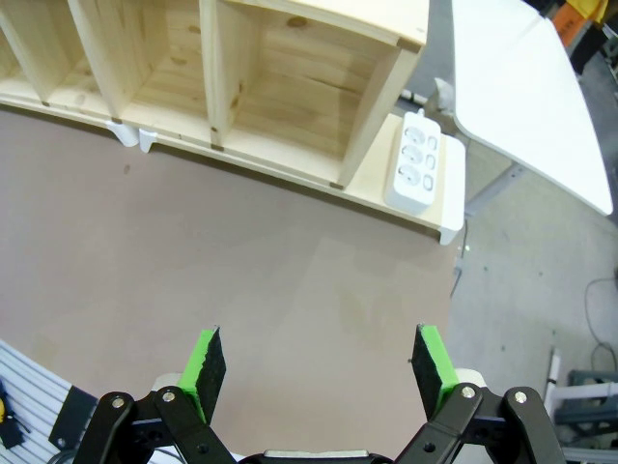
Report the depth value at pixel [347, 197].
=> 53.5 centimetres
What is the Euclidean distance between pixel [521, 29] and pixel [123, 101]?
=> 140.6 centimetres
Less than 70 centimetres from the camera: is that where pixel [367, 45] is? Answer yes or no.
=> yes
